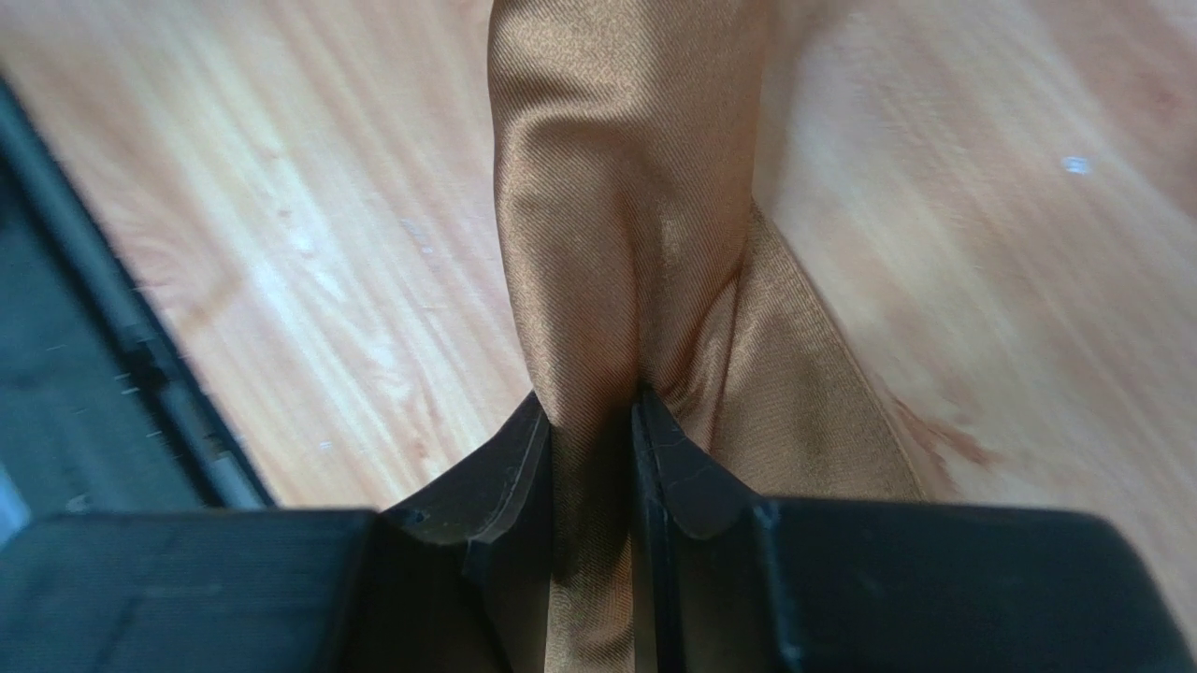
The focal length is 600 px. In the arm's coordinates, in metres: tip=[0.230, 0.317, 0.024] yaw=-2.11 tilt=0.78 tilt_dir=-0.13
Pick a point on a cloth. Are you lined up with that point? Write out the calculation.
Cloth: pixel (667, 300)
Where the gripper would land if lowered straight down: (606, 391)
Gap right in the image: about 0.021 m
Gap up in the image: about 0.028 m
Image right, in the arm's axes = (cos(yaw), sin(yaw)) = (cos(-2.11), sin(-2.11)) = (-0.513, -0.858)
Image up, in the arm's axes = (-sin(yaw), cos(yaw)) = (0.858, -0.513)
Move = gap right * image right + gap up * image up = 0.021 * (-0.513, -0.858) + 0.028 * (0.858, -0.513) = (0.013, -0.032) m
Target = tip + move = (0.230, 0.317) + (0.013, -0.032) = (0.243, 0.285) m
Length of the move = sqrt(0.013^2 + (-0.032)^2) = 0.035 m
Lined up (within 0.02 m)? 0.035 >= 0.02, so no
